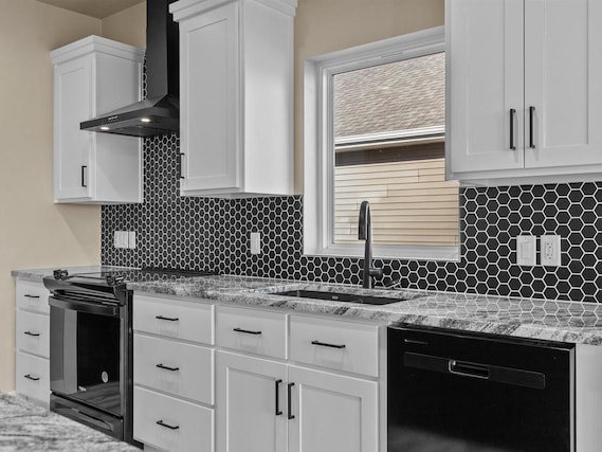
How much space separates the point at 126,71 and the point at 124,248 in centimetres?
120

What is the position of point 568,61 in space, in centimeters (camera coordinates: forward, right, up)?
(192, 87, 54)

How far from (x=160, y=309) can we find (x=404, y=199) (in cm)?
130

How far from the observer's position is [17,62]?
3.95m

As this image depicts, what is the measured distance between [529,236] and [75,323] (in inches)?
95.0

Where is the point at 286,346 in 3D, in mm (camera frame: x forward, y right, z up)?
(2338, -58, -475)

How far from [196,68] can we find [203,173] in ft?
1.81

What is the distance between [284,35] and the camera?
10.2 feet

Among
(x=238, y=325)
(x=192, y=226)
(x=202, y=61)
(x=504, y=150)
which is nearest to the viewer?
(x=504, y=150)

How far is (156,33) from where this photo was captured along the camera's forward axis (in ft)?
11.5

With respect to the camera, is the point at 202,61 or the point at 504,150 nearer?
the point at 504,150

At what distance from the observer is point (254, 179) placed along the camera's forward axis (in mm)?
2954

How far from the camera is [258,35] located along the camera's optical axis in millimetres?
2961

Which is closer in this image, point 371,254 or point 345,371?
point 345,371

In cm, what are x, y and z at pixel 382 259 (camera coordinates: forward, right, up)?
(281, 39, -16)

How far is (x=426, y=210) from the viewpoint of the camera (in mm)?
2797

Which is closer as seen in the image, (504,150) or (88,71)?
(504,150)

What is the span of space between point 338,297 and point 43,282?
6.17ft

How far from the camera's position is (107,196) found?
3875mm

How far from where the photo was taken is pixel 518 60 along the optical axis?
6.62 ft

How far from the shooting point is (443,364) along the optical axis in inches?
72.2

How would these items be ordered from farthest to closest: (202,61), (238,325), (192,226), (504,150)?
(192,226)
(202,61)
(238,325)
(504,150)

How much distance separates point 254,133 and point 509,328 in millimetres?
1676
